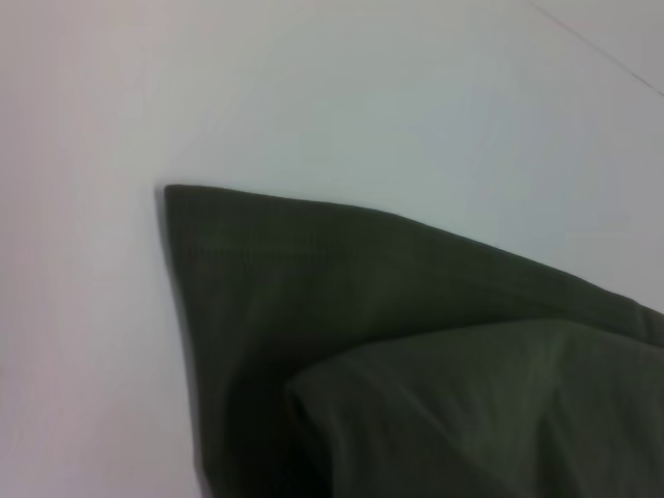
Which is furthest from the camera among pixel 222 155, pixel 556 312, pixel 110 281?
pixel 556 312

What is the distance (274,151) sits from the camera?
225 mm

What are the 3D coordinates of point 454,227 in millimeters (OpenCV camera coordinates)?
(55, -11, 268)

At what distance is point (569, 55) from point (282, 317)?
27.7 cm

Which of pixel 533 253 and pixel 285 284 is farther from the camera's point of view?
pixel 533 253

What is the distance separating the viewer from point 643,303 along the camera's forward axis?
335mm

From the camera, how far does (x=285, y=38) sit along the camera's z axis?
0.812 ft

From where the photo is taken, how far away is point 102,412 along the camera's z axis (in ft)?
0.534

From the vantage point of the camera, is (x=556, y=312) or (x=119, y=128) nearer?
(x=119, y=128)

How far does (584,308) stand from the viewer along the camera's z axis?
300mm

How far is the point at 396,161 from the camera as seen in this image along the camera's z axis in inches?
10.27

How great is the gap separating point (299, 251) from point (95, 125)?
7.5 centimetres

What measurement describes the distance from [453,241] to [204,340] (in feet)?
0.397

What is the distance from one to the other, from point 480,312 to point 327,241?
79mm

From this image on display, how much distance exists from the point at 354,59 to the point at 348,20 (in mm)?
20

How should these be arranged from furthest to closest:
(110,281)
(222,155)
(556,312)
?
(556,312), (222,155), (110,281)

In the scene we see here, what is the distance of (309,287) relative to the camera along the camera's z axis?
0.704 ft

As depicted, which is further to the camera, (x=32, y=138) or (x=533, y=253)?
(x=533, y=253)

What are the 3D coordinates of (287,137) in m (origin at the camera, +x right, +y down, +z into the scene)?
(-0.013, -0.042, 0.231)

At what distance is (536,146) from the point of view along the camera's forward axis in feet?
1.074

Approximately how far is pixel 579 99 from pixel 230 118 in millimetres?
240

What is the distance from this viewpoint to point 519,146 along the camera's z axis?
0.317m

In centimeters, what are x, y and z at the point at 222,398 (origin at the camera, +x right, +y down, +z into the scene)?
(-3.0, 4.2, 18.3)
